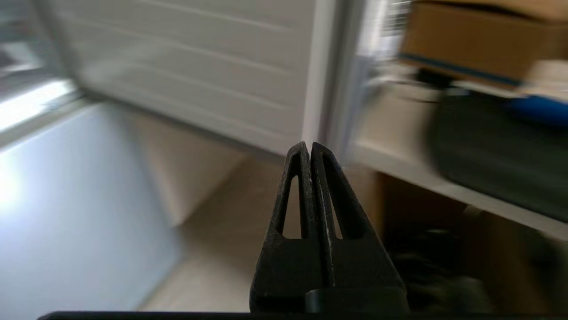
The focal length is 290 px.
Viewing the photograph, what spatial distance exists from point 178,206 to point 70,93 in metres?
0.624

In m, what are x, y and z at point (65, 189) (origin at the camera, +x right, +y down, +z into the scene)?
(-0.502, 0.064, 0.653)

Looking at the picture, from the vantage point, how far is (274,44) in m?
0.362

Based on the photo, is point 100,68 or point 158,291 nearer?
point 100,68

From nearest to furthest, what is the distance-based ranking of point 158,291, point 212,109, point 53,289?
point 212,109 < point 53,289 < point 158,291

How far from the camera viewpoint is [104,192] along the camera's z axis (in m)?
0.747

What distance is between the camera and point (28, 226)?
615 mm

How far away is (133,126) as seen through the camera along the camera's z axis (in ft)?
2.472

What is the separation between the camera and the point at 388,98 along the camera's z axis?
60.1 centimetres

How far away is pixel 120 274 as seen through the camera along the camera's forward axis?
35.56 inches

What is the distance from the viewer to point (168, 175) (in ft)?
3.436

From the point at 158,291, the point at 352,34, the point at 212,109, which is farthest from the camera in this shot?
the point at 158,291

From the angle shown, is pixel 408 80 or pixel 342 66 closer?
pixel 342 66

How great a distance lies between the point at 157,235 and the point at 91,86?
560 mm

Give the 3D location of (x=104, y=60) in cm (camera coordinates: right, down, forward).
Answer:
(-34.2, -19.0, 54.1)

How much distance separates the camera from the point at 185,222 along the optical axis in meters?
1.331

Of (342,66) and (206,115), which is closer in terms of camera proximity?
(342,66)

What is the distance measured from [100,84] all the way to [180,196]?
63.7cm

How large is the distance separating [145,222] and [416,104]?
84.5 centimetres

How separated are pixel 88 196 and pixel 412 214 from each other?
1157mm

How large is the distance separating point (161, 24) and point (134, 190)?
1.829 ft

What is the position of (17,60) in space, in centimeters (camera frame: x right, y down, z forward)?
(-54.9, -20.6, 58.8)

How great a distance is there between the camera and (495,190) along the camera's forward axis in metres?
0.411
